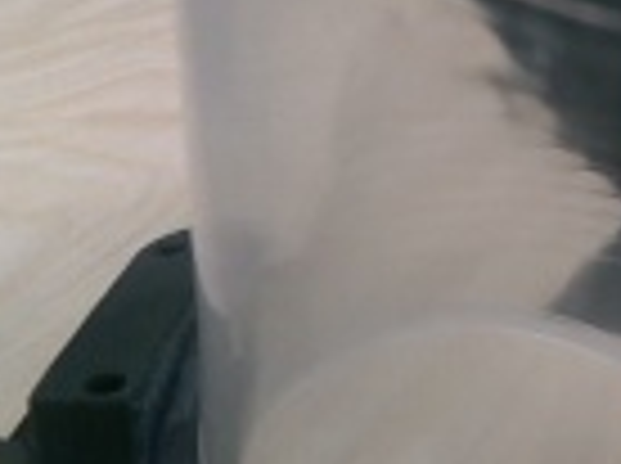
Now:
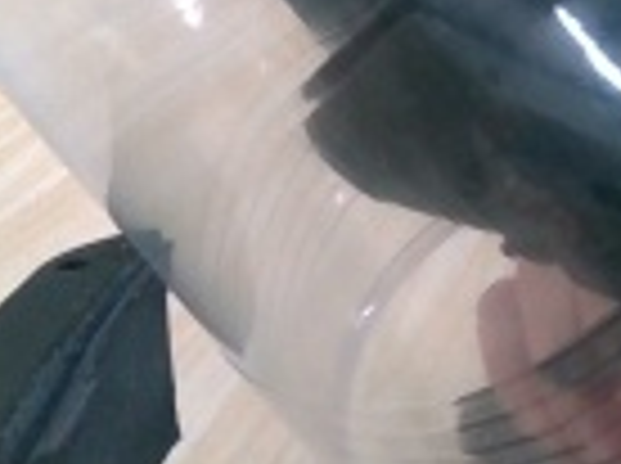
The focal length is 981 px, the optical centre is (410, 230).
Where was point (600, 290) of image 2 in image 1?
moved
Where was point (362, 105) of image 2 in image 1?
moved
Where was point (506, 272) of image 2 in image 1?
moved
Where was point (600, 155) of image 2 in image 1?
moved
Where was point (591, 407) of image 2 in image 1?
moved
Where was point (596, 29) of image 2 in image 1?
moved
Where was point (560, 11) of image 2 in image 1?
moved
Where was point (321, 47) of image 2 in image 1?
moved
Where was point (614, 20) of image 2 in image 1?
moved
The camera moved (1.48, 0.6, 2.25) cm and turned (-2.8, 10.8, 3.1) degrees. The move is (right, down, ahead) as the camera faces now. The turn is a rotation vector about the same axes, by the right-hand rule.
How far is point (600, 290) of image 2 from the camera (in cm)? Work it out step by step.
Match in image 1: it moved, so can't triangulate
Depth by eye ≈ 10.3 cm
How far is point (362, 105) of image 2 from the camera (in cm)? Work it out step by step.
Match in image 1: it moved, so can't triangulate
Depth by eye ≈ 8.9 cm
